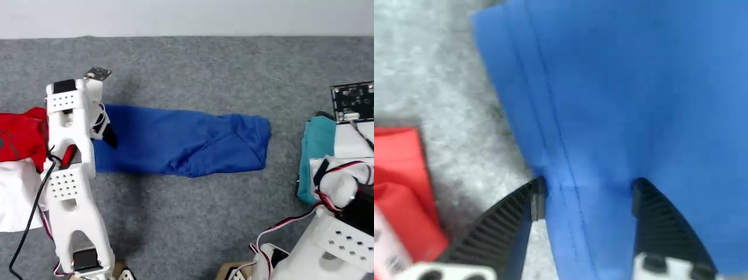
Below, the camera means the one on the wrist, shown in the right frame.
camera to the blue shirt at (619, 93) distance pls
11 centimetres
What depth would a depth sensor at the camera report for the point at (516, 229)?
9 centimetres
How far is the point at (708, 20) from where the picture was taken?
10 centimetres
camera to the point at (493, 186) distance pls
13 centimetres
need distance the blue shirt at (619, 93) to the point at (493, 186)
7 centimetres
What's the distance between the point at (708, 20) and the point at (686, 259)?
9 centimetres
